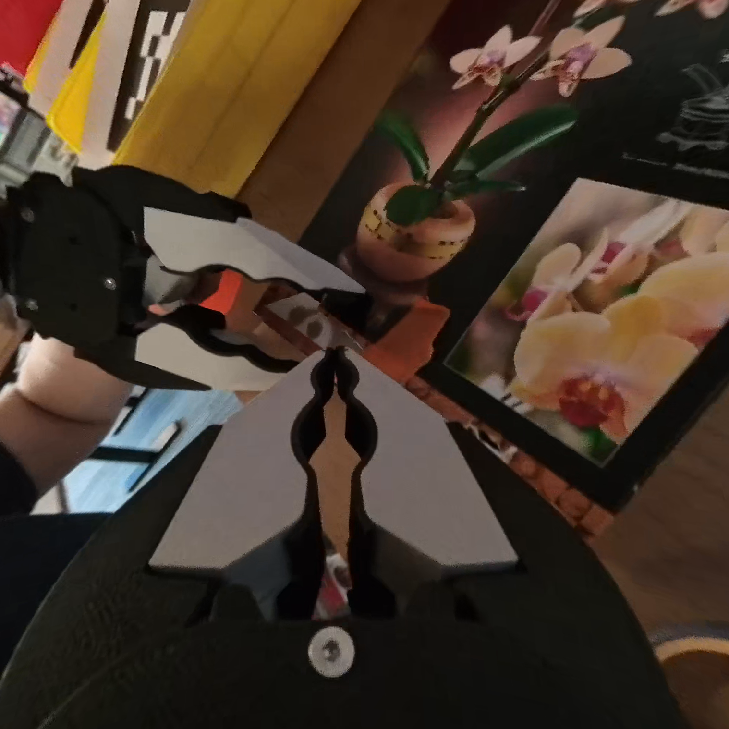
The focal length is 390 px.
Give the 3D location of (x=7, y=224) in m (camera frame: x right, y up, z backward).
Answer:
(-0.158, 0.061, -0.162)

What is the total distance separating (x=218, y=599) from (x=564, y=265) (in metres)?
0.149

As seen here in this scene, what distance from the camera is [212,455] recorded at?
8.3 centimetres

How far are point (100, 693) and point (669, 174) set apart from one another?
19.3 cm

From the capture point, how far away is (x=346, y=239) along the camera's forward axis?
8.07 inches

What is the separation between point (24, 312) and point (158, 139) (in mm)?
191

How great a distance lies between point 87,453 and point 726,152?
53.1 cm

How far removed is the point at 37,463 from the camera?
1.162ft

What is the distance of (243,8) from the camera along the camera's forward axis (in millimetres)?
293

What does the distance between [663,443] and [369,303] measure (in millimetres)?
121

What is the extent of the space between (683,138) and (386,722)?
0.599 feet

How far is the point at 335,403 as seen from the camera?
0.248m

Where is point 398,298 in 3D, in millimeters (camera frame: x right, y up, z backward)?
(14, 29, -178)

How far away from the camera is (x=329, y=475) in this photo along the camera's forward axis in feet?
0.773

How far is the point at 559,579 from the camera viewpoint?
2.48 inches

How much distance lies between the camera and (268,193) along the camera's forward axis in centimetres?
34.9

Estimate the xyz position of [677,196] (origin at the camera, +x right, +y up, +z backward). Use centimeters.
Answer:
(10.0, 5.4, -13.6)

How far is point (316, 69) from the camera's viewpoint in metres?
0.359
